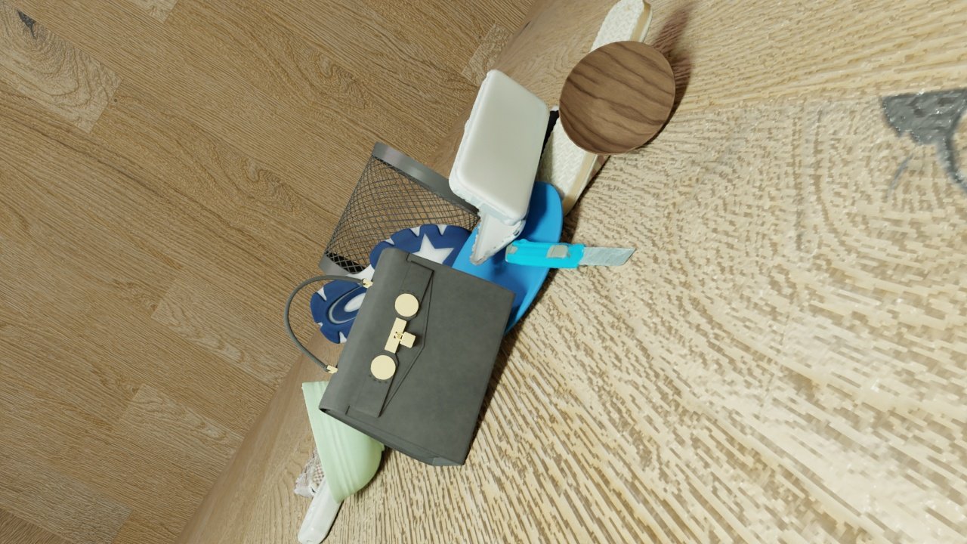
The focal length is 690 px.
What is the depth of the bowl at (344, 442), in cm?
85.3
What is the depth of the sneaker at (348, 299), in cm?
98.8
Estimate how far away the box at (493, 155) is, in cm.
79.4
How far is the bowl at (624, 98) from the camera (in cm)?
70.4
